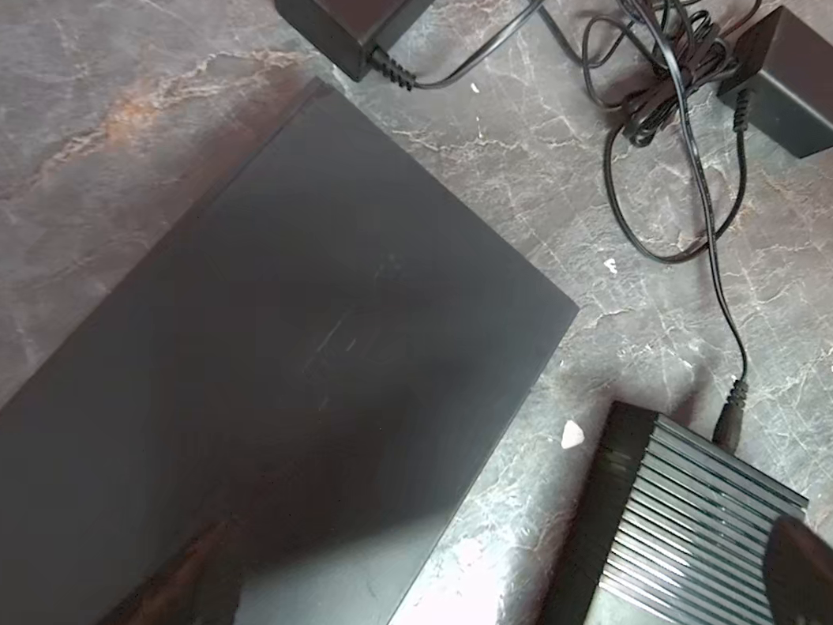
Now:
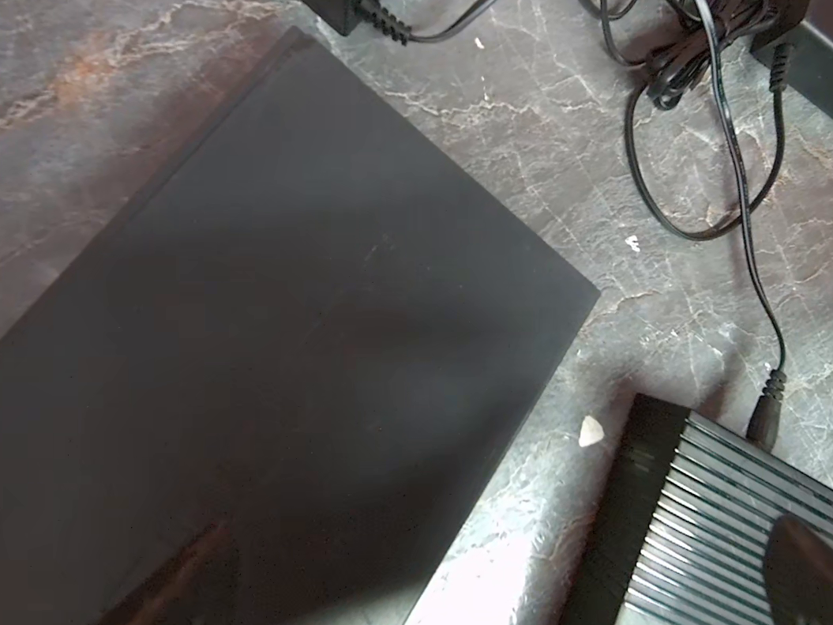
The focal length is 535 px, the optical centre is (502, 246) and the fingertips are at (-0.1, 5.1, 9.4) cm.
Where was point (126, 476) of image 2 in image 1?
[165, 464]
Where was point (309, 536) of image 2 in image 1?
[321, 517]
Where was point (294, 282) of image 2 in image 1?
[312, 296]
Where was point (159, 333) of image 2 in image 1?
[197, 339]
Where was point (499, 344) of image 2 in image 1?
[489, 352]
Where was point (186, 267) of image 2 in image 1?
[221, 283]
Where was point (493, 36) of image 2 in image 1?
[486, 82]
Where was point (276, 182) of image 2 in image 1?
[299, 209]
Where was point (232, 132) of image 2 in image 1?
[261, 168]
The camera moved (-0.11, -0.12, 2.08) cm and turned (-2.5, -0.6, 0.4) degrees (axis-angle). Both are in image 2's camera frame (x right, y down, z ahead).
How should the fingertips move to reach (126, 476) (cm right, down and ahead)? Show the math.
Match in image 1: (165, 464)
Lens distortion: small
Corrected for the turn = (165, 464) rotated by (2.5, 0.6, -0.4) degrees = (180, 438)
Disparity in x = 180 - 126 = 54 px
Pixels from centre = 180 - 502 = -322 px
Depth = (focal length × move right - pixels from centre × move ahead) / disparity = (535 × (-0.11) - (-322) × 2.08) / 54 = (-58.85 - (-669.76)) / 54 = 610.91 / 54 = 11.3 cm
Right of the camera ≈ -8.0 cm
Down from the camera ≈ 4.6 cm
From the fingertips = (right, down, depth) - fingertips = (-8.0, 4.6, 11.3) - (-0.1, 5.1, 9.4) = (-7.9, -0.5, 1.9) cm
Between the fingers? no
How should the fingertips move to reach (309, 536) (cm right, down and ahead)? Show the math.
Match in image 1: (321, 517)
Lens distortion: small
Corrected for the turn = (321, 517) rotated by (2.5, 0.6, -0.4) degrees = (333, 489)
Disparity in y = 489 - 536 = -47 px
Pixels from centre = 489 - 246 = 243 px
Depth = (focal length × move down - pixels from centre × move ahead) / disparity = (535 × (-0.12) - 243 × 2.08) / (-47) = (-64.2 - 505.44) / (-47) = -569.64 / (-47) = 12.1 cm
Right of the camera ≈ -4.4 cm
Down from the camera ≈ 6.2 cm
From the fingertips = (right, down, depth) - fingertips = (-4.4, 6.2, 12.1) - (-0.1, 5.1, 9.4) = (-4.3, 1.1, 2.7) cm
Between the fingers? no
